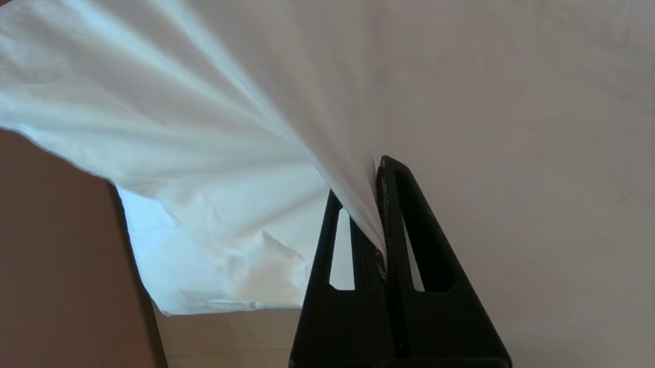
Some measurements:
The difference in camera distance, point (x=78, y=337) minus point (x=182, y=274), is 68 cm.
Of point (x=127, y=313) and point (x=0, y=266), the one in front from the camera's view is point (x=0, y=266).
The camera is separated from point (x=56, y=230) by 138 cm.
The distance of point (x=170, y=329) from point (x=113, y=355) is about 21 cm.
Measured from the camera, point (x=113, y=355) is 142 cm away.
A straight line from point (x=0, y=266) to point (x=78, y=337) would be 32 cm long.
